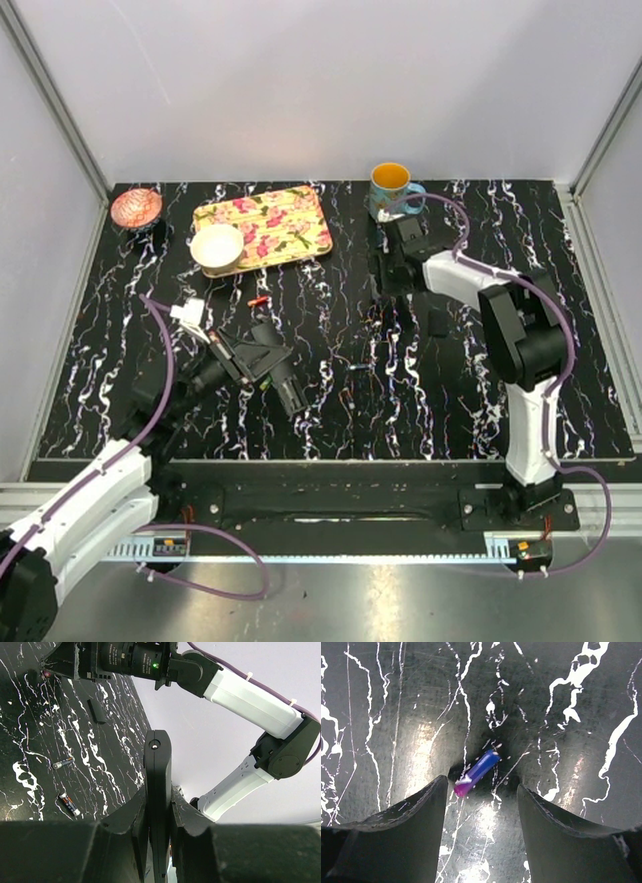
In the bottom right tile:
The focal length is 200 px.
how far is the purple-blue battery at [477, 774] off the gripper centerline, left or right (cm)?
left: 0.3

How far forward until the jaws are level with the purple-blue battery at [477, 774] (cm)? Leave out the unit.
0.8

